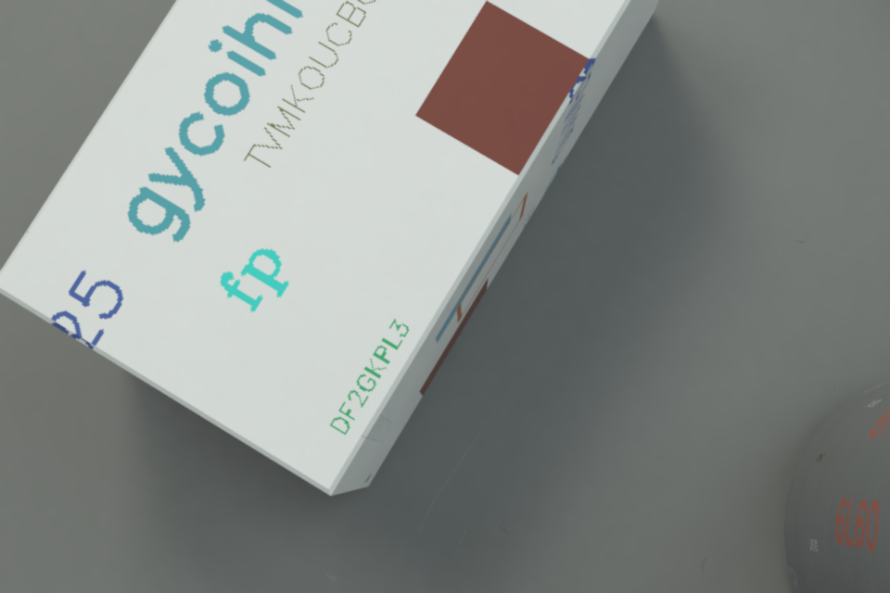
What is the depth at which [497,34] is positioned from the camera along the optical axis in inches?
8.54

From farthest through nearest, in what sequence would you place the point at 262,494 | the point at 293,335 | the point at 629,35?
the point at 262,494, the point at 629,35, the point at 293,335

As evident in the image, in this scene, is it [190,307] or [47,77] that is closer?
[190,307]

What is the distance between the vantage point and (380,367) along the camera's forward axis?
0.21m

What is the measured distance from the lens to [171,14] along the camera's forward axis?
218 mm

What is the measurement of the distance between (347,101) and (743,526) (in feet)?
0.46

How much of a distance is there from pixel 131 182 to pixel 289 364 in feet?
0.14

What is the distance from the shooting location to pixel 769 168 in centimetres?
29.6

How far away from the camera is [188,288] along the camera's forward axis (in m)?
0.21

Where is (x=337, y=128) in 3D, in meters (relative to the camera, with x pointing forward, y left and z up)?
(0.215, 0.018, 0.029)

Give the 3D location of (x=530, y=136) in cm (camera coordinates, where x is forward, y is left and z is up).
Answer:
(21.4, -1.5, 2.7)

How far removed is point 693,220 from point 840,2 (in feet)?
0.21

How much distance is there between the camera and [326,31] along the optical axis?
217 mm

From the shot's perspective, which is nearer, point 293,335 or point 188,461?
point 293,335

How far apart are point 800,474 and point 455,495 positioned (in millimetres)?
77

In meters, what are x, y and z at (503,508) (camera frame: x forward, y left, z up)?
(0.287, -0.013, -0.048)

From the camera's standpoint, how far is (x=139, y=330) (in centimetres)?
21.1

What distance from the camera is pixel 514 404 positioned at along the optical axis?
0.951ft

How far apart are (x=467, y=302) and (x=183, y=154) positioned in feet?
0.23

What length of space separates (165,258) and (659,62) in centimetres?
14.1

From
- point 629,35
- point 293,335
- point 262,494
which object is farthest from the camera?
point 262,494

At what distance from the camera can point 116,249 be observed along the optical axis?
0.21m
